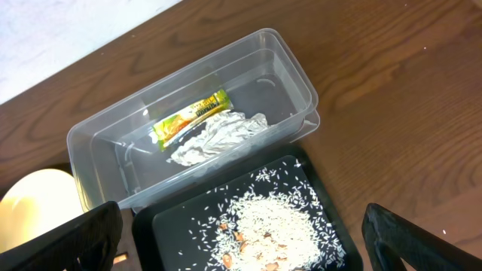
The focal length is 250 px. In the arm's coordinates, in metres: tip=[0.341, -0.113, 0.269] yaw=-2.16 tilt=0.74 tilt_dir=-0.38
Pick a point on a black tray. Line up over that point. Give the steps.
Black tray: at (163, 224)
Where the gripper would land: (274, 213)
Offset right in the picture ≈ -0.171 m
Offset up in the picture ≈ -0.019 m
Picture right, in the arm's axes = (cos(yaw), sin(yaw)) = (cos(-2.16), sin(-2.16)) = (-0.556, -0.831)
Picture up, in the arm's axes = (-sin(yaw), cos(yaw)) = (0.831, -0.556)
Move = offset right · picture right + offset up · picture up = -0.171 · (-0.556, -0.831) + (-0.019) · (0.831, -0.556) = (0.079, 0.153) m
New position = tip + move = (0.341, -0.113) + (0.079, 0.153) = (0.420, 0.040) m
Distance to move = √(0.079² + 0.153²) = 0.172 m
Already lined up (within 0.02 m)? 0.172 ≥ 0.02, so no
